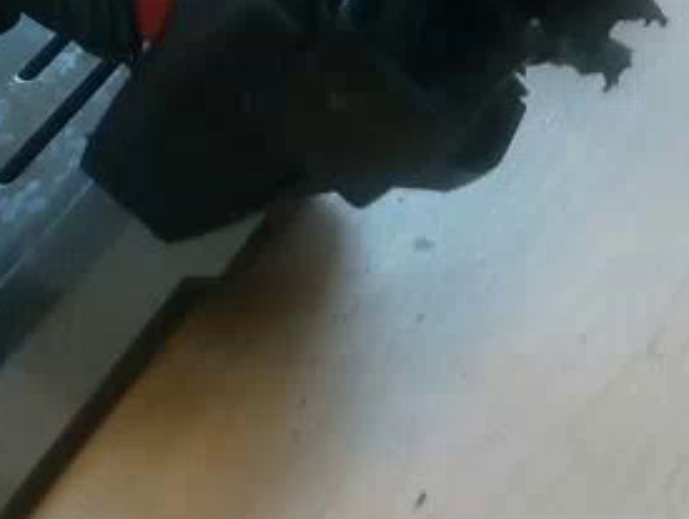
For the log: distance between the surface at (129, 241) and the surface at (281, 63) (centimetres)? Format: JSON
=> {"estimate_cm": 12.0}
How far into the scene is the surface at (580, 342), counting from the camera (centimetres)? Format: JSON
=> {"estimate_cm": 38.7}
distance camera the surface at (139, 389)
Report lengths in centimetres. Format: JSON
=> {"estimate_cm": 38.4}
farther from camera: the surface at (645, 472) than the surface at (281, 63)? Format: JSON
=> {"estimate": true}
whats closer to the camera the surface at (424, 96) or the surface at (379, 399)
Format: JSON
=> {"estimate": "surface at (424, 96)"}
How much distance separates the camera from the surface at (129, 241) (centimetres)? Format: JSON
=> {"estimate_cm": 35.5}
